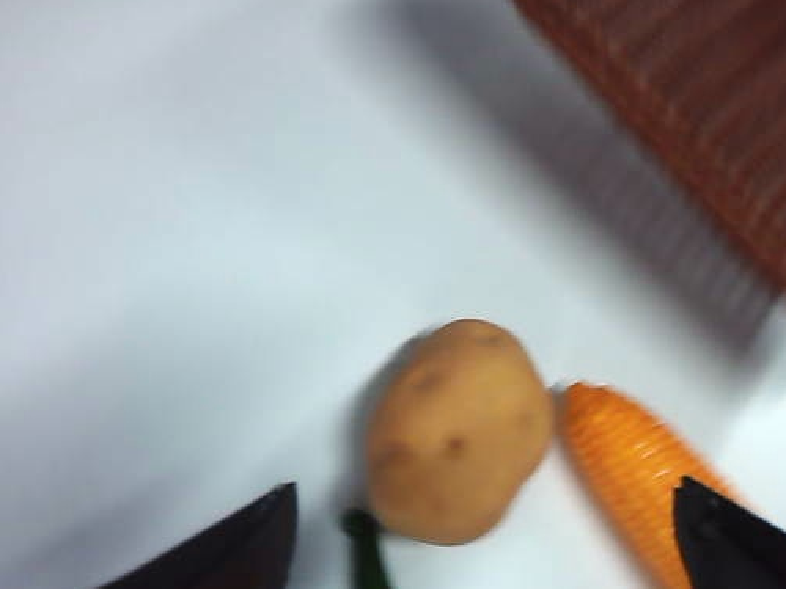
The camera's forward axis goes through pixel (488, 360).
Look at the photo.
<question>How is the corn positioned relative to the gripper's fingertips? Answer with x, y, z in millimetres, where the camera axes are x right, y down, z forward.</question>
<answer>(58, 14, 155)</answer>
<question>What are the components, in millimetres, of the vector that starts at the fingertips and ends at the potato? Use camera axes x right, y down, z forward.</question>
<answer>(-10, -2, 123)</answer>
